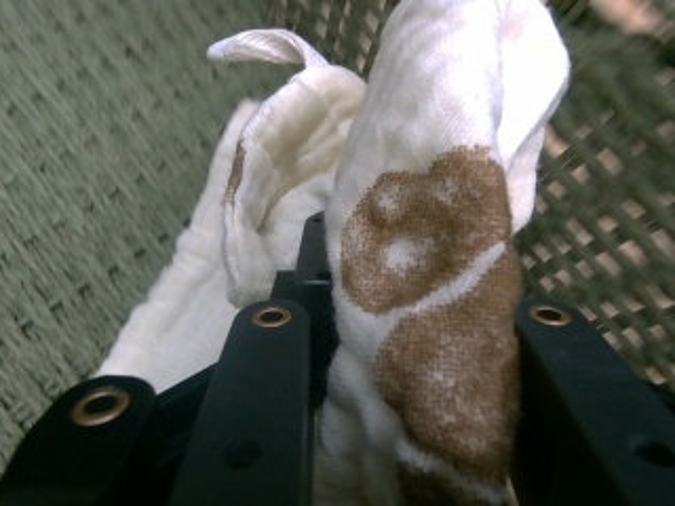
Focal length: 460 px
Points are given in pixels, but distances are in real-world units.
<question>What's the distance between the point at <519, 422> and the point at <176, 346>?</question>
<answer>12.3 centimeters</answer>
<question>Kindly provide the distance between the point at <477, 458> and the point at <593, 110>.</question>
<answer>9.1 centimeters</answer>
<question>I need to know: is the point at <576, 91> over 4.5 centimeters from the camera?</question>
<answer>Yes</answer>
